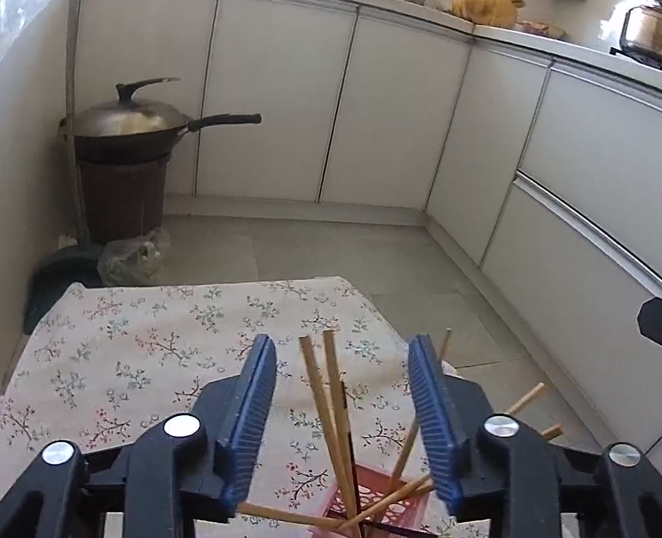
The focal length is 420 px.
(1) depth from camera for the lidded wok seen at (139,125)
Use mm.
Solution: ~837 mm
(2) Tell me how far it is between the lidded wok seen at (139,125) and the floral tablecloth seen at (125,344). Use mm.
Solution: ~571 mm
(3) Give me the range from the camera to the surface at (395,31). Use mm.
Solution: ~1110 mm
(4) Looking at this photo, what's the depth of the floral tablecloth seen at (125,344)? Use mm.
Solution: ~483 mm
(5) From the surface at (242,99), how far is the surface at (615,315)? Use mm.
Solution: ~1104 mm
(6) Which one is closer up, the surface at (167,281) or the surface at (629,426)?
Solution: the surface at (629,426)
(7) Taking depth into account, what's the distance between the surface at (284,66) and the surface at (167,281)? Use mm.
Solution: ~672 mm
